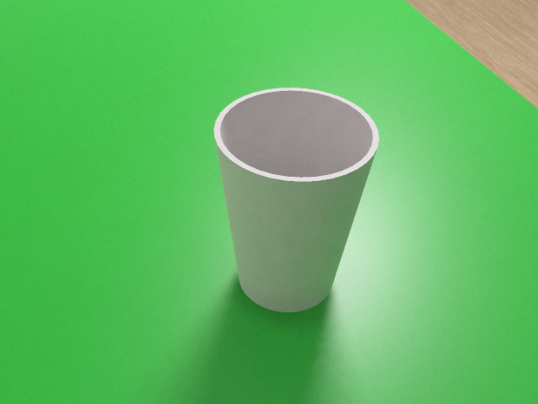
- the spot at column 449, row 140 behind the cup located at column 292, row 212 (depth): 0.201 m
- proximity winner the spot at column 507, row 66 vs the spot at column 79, row 207: the spot at column 79, row 207
- the spot at column 371, row 143/the spot at column 85, row 254 farther from lens: the spot at column 85, row 254
- estimated depth of the spot at column 155, row 292: 0.366 m
- distance from the cup located at column 292, row 212 to the spot at column 79, row 207: 0.187 m
